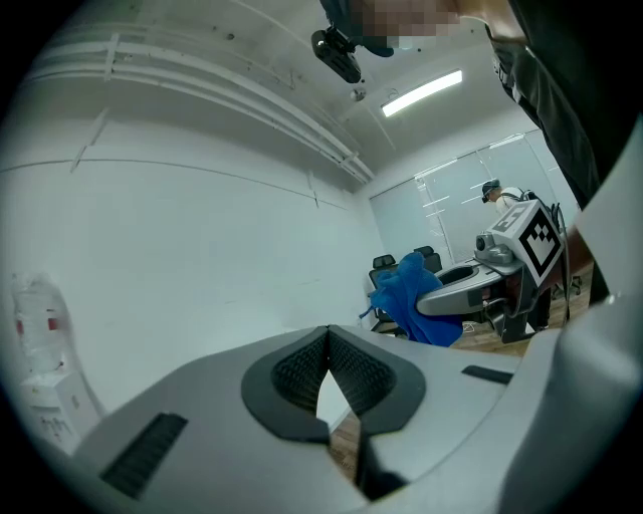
<question>Would the point at (275, 187) be more than 6 ft from the camera in this shot? Answer yes or no.</question>
<answer>no</answer>
<question>Identify whichever of the point at (356, 232) and the point at (240, 223) lies farther from the camera. Tell me briefly.</question>
<answer>the point at (356, 232)</answer>
<question>Is the point at (386, 173) less than 4 ft out from the lens? Answer yes or no.</question>
<answer>no</answer>
<question>What's the camera's distance to the point at (213, 249)? Tell me briefly.</question>
<answer>I'd estimate 3.1 ft.</answer>
<question>Find the depth of the point at (216, 238). Tell me briefly.</question>
<answer>The point at (216, 238) sits about 3.2 ft away.</answer>
<question>Is the gap between the camera and the point at (455, 241) smaller than 3 ft? Answer yes or no.</question>
<answer>no</answer>
<question>Taking depth into account, what's the distance between the point at (356, 232) and the point at (216, 238)? Tell me briefly.</question>
<answer>~6.4 ft</answer>
